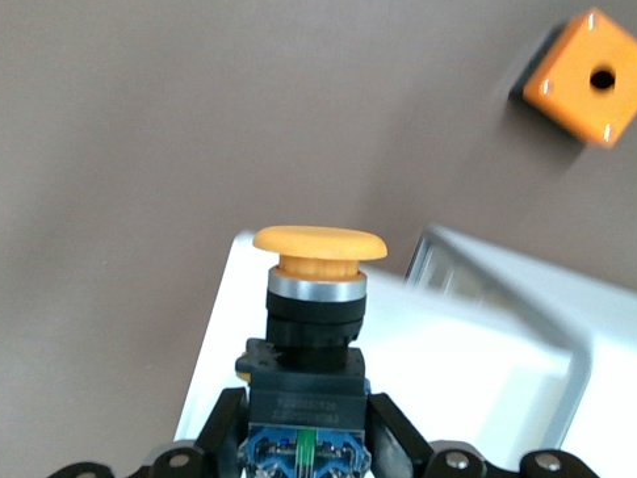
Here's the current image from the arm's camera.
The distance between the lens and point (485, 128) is 45.6cm.
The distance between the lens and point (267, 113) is 45.2cm.
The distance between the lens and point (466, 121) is 45.5cm.
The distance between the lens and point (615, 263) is 49.0cm.
